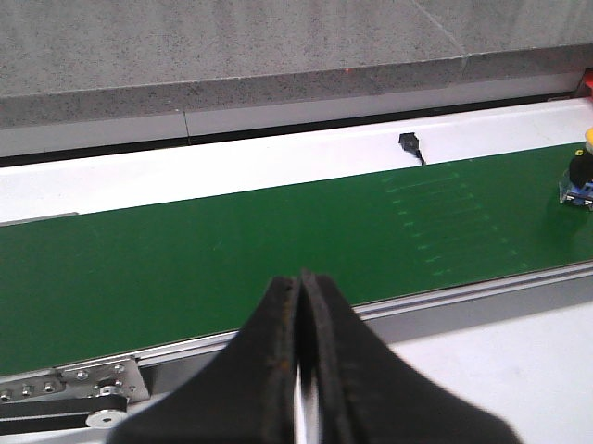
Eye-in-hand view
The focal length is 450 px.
Input: What's the distance from my viewpoint to the small black plug at (410, 142)? Tell me briefly.
Output: Along the camera's viewing axis, the small black plug at (410, 142) is 611 mm out.
Input: the depth at pixel (101, 27)? Tell me briefly.
Output: Pixel (101, 27) is at a depth of 650 mm.
Input: Pixel (431, 157) vs pixel (308, 216), which is nearer the lens? Tell me briefly.
Output: Between pixel (431, 157) and pixel (308, 216), the one more in the foreground is pixel (308, 216).
Input: Of the two, pixel (115, 151) and pixel (568, 414), which one is farther back? Tell me briefly.
Output: Depth comparison of pixel (115, 151) and pixel (568, 414): the farther is pixel (115, 151).
Input: Can you tell if pixel (33, 117) is more than 260 mm away from the camera?
Output: Yes.
